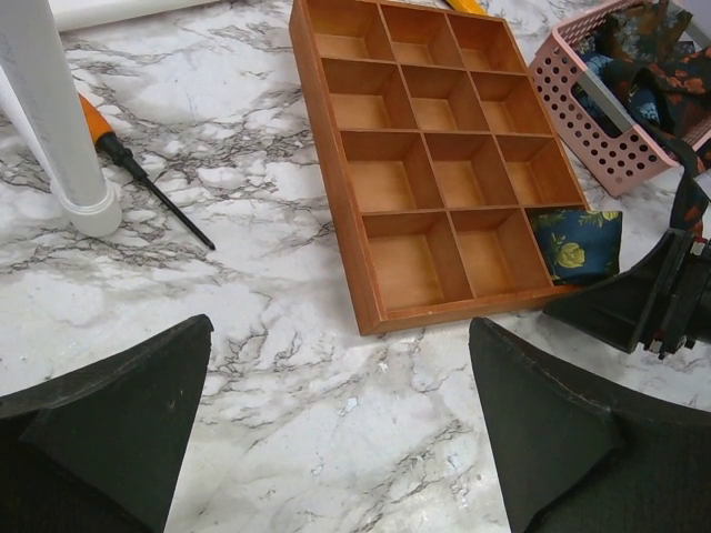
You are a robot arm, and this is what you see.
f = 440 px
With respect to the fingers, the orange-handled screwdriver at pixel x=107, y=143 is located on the left.
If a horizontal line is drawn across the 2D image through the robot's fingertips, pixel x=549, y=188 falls above it.
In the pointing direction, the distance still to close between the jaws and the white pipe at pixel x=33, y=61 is 10.5 centimetres.
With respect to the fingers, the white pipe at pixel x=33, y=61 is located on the left.
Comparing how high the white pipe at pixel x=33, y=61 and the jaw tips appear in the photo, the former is higher.
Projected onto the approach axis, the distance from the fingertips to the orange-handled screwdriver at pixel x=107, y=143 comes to 21.5 centimetres.
